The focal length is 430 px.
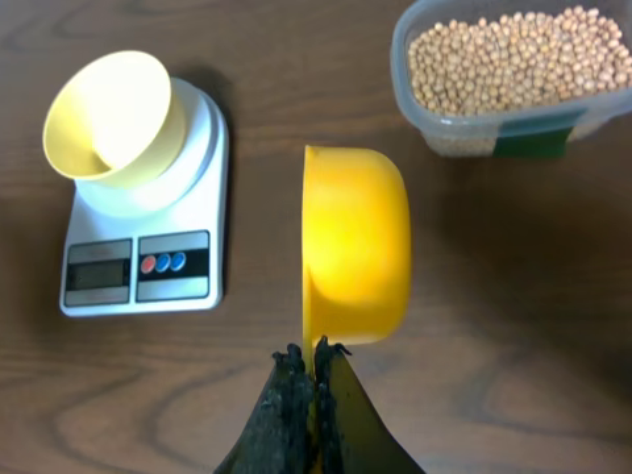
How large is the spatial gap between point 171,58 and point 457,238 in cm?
35.4

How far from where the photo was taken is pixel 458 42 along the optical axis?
308mm

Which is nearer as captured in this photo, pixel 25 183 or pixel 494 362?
pixel 494 362

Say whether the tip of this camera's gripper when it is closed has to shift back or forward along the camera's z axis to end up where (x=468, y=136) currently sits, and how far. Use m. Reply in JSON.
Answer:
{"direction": "forward", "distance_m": 0.177}

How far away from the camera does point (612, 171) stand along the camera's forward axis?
11.99 inches

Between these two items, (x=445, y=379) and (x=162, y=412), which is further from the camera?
(x=162, y=412)

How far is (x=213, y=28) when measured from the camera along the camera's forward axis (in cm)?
45.5

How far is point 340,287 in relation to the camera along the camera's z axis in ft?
0.327

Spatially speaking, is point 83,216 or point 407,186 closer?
point 407,186

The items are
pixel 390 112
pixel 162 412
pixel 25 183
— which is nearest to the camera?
pixel 162 412

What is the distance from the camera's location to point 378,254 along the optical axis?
0.101 metres

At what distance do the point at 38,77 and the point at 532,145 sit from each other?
54.6 cm

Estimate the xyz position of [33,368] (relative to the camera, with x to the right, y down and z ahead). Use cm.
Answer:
(-24.8, 11.5, 36.3)

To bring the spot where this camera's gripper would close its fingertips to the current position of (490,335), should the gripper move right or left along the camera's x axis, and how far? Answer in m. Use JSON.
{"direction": "right", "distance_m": 0.119}

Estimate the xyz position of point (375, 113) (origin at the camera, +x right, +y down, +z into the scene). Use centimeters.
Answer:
(5.1, -10.5, 36.7)

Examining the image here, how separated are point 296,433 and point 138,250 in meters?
0.326

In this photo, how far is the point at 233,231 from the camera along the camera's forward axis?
14.24 inches

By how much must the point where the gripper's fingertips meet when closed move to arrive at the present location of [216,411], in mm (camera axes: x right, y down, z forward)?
(-69, 94, 218)

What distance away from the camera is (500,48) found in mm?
300

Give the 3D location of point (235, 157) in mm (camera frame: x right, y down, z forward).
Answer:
(-74, -73, 388)

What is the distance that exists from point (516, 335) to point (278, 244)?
18.3 cm

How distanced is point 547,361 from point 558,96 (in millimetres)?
169

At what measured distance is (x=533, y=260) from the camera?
297 millimetres

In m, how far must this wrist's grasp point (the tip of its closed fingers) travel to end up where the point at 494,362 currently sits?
0.226

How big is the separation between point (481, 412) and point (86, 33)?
58.0 cm

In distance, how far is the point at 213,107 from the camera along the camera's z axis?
1.244ft

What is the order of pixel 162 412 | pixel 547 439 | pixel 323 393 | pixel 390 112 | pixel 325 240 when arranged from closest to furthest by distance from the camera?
1. pixel 323 393
2. pixel 325 240
3. pixel 547 439
4. pixel 162 412
5. pixel 390 112
